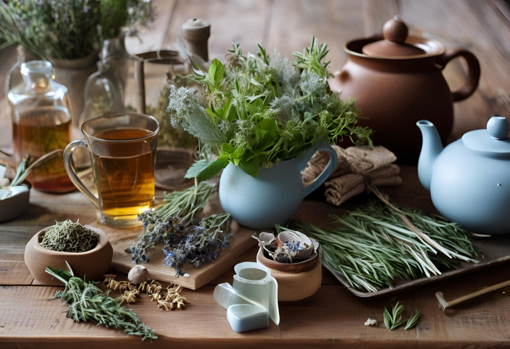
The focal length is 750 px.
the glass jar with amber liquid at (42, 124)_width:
0.082 metres.
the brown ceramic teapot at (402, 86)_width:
0.195 metres.
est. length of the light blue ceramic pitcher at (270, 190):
0.147 metres.
